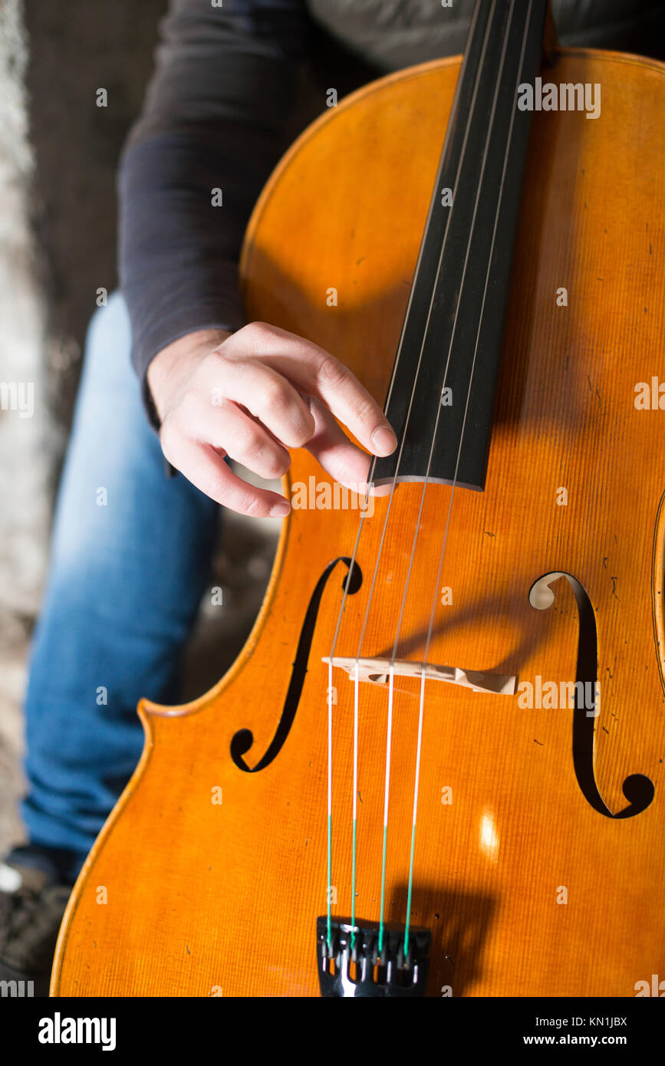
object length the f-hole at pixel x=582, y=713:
0.123 metres
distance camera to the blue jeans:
0.652 metres
